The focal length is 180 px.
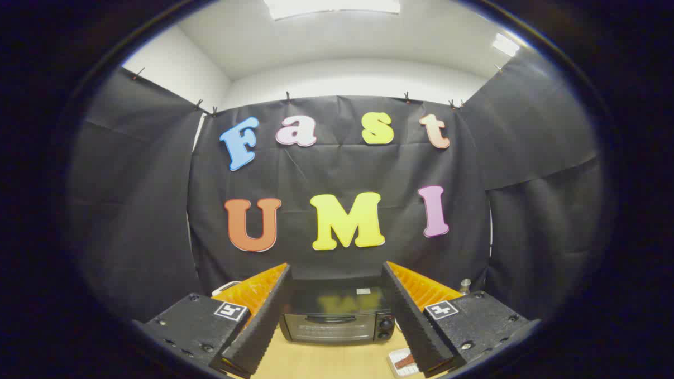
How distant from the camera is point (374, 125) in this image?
974 millimetres

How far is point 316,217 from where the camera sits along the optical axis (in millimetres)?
842

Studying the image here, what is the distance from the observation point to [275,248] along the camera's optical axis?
2.566 ft

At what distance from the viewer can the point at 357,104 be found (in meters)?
1.011

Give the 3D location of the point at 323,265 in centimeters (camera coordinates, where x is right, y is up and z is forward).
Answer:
(-6.3, -40.8, 76.6)

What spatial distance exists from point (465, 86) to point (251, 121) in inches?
80.96

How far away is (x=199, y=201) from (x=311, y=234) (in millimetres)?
665

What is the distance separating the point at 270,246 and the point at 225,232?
27.1 centimetres

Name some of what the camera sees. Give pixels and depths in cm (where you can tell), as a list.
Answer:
- wooden table (333, 365)
- toaster oven (338, 316): 38.1 cm

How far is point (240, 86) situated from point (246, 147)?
4.082ft

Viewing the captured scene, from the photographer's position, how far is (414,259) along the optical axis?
2.520 feet

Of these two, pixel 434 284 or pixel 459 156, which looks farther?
pixel 459 156

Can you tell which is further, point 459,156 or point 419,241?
point 459,156

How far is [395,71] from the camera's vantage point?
1.264m

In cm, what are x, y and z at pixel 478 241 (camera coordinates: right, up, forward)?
(83.0, -34.0, 76.2)

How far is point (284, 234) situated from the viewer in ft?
2.642

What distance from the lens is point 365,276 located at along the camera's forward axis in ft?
2.439

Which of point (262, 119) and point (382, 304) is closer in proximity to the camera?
point (382, 304)
